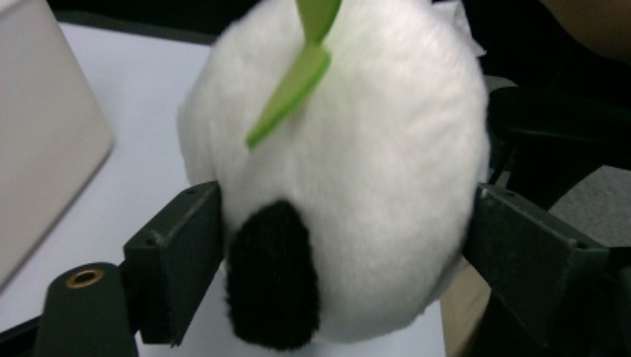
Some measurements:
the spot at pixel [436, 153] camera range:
7.9 centimetres
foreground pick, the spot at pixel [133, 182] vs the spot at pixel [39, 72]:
The spot at pixel [39, 72]
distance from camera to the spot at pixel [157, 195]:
28.4 centimetres
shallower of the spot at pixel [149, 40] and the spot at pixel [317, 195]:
The spot at pixel [317, 195]
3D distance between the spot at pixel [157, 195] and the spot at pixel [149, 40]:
25.1 centimetres
